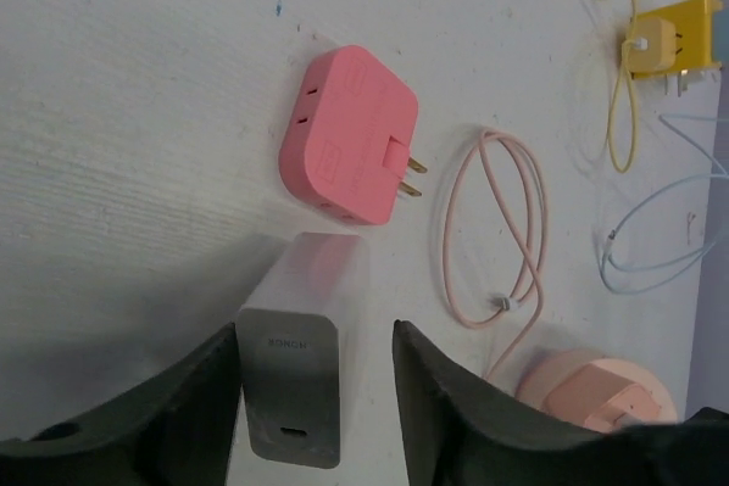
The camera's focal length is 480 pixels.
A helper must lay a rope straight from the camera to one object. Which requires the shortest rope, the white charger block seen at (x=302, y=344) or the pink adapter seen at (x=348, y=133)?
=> the white charger block
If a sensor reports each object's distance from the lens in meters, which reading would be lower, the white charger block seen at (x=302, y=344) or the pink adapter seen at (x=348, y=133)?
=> the white charger block
